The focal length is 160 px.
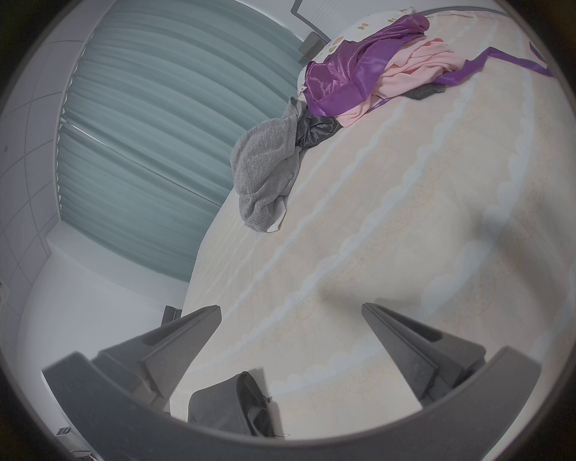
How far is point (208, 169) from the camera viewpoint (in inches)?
51.72

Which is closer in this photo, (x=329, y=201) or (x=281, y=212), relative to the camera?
(x=329, y=201)

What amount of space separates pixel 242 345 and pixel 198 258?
3.717ft

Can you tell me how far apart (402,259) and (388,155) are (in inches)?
4.35

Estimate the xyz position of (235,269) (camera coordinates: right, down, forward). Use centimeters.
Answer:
(-11.8, 8.6, 33.7)

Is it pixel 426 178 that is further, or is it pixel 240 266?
pixel 240 266

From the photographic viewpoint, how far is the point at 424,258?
8.0 centimetres

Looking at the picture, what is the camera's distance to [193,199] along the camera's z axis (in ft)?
4.761

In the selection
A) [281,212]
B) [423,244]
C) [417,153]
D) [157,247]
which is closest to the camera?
[423,244]

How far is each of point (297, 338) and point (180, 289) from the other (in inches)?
107.23

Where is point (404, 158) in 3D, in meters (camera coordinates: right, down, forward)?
(0.111, -0.069, 0.117)

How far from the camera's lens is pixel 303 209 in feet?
0.722

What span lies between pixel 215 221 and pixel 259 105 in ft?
3.384

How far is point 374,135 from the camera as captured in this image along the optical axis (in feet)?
0.526

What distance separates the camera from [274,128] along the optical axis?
0.273m

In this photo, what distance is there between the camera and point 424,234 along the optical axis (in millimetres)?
85

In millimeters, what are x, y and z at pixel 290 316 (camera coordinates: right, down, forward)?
(3, 89, 151)

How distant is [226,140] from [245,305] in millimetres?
1413

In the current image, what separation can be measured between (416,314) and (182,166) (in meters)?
1.708

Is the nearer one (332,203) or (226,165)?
(332,203)

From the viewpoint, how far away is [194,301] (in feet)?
1.925

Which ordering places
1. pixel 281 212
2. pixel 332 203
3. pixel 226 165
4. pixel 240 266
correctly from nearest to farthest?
pixel 332 203 < pixel 281 212 < pixel 240 266 < pixel 226 165

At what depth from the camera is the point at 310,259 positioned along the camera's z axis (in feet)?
0.547
